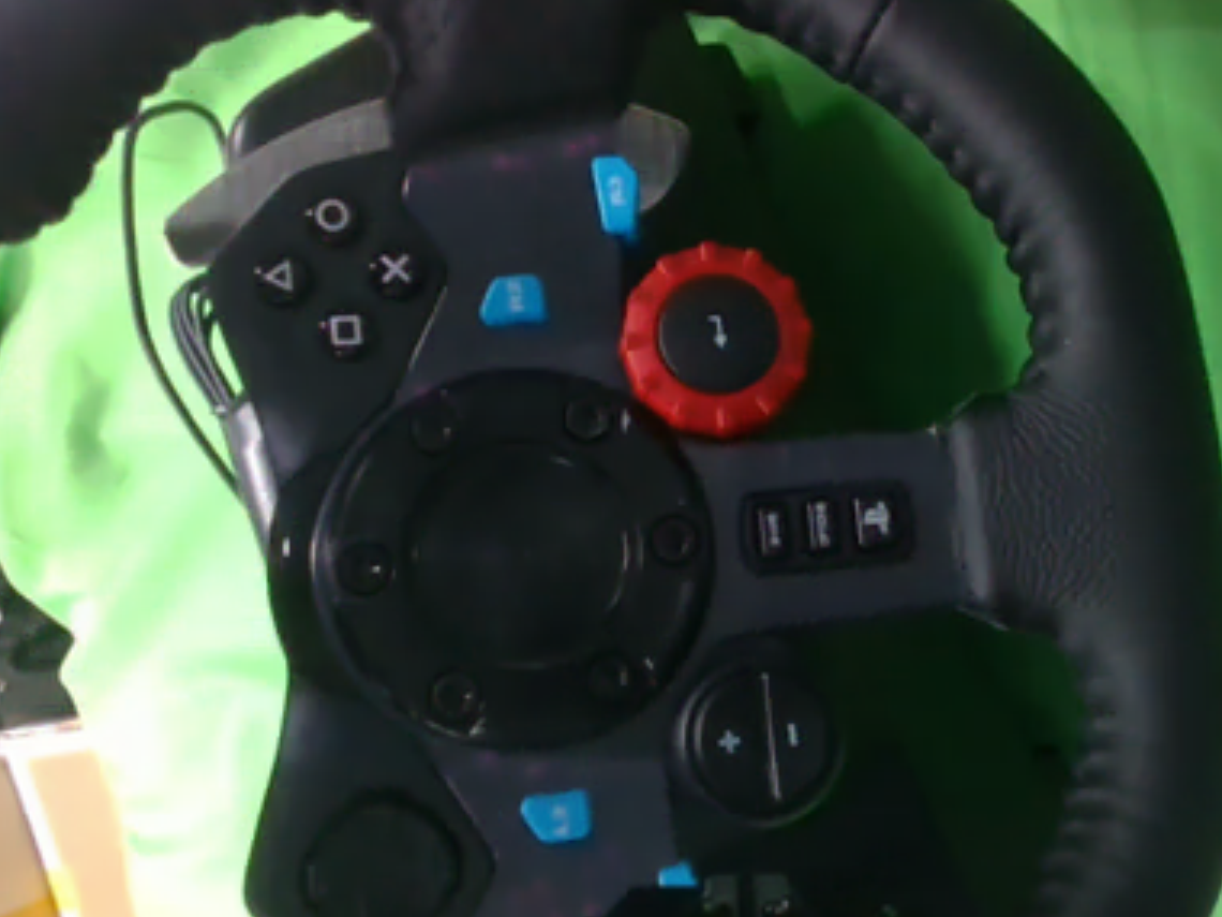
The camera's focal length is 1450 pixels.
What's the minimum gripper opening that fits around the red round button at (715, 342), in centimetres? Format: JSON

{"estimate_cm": 3.4}

